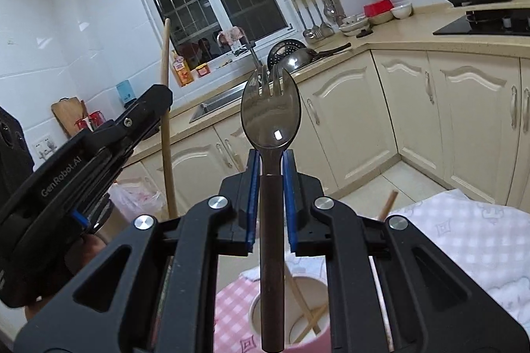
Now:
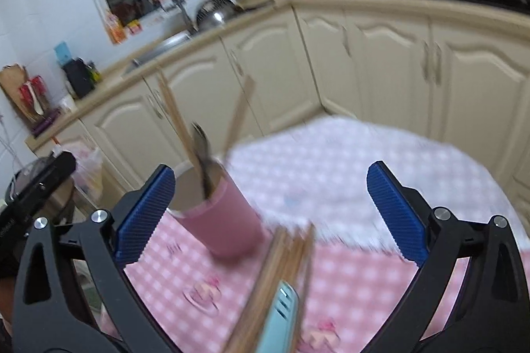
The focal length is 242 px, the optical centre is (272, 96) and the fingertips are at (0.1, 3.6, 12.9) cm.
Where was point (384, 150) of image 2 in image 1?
[497, 236]
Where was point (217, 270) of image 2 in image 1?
out of view
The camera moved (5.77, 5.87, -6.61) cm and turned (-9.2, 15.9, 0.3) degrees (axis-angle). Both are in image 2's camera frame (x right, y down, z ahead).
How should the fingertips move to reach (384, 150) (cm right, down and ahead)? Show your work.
Match in image 1: (497, 236)
Lens distortion: too large to triangulate
Estimated depth ≈ 31.4 cm
Right of the camera ≈ 16.2 cm
Down from the camera ≈ 7.8 cm
Offset = (right, down, depth) - fingertips = (16.2, 7.8, 31.4) - (0.1, 3.6, 12.9) = (16.1, 4.2, 18.5) cm
Between the fingers? no
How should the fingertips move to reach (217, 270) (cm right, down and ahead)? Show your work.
Match in image 1: out of view, so can't triangulate
Estimated depth ≈ 23.6 cm
Right of the camera ≈ -6.7 cm
Down from the camera ≈ 21.5 cm
Offset = (right, down, depth) - fingertips = (-6.7, 21.5, 23.6) - (0.1, 3.6, 12.9) = (-6.8, 17.9, 10.7) cm
Between the fingers? no
